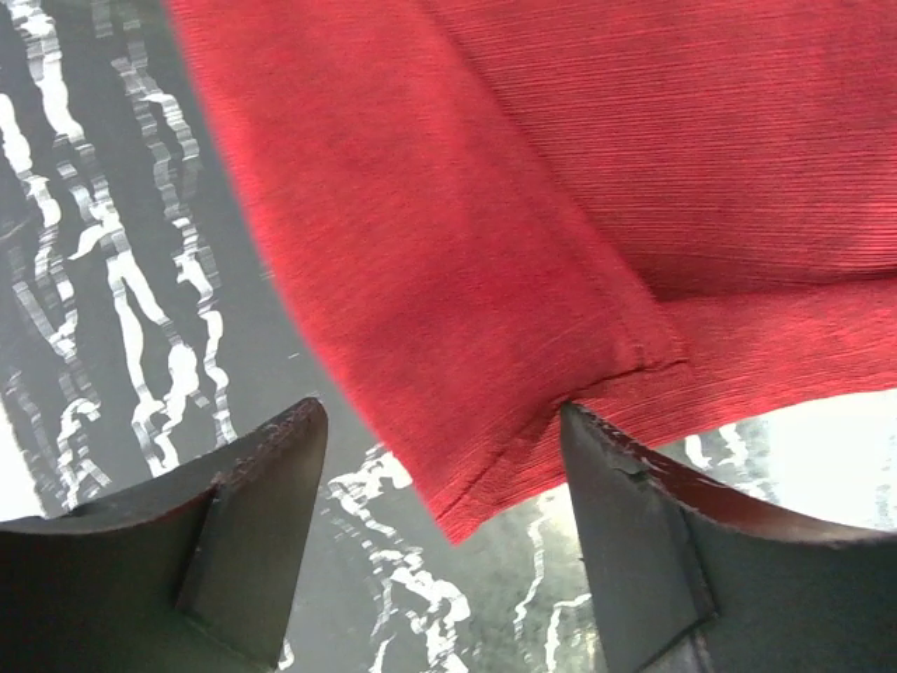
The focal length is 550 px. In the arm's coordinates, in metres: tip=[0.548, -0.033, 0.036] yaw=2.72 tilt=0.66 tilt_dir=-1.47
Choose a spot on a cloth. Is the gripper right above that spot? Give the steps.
Cloth: pixel (522, 206)
Where the gripper would land: (449, 405)
Error right in the image ≈ 0.015 m
Error up in the image ≈ 0.055 m
Image right, in the arm's axes = (cos(yaw), sin(yaw)) = (cos(2.72), sin(2.72)) = (-0.912, 0.409)
Image up, in the arm's axes = (-sin(yaw), cos(yaw)) = (-0.409, -0.912)
Move = error right × image right + error up × image up = 0.015 × (-0.912, 0.409) + 0.055 × (-0.409, -0.912) = (-0.036, -0.044) m
Goal = tip + move = (0.548, -0.033) + (-0.036, -0.044) = (0.512, -0.077) m
Distance to move = √((-0.036)² + (-0.044)²) = 0.057 m
Lined up (within 0.02 m)? 0.057 ≥ 0.02, so no
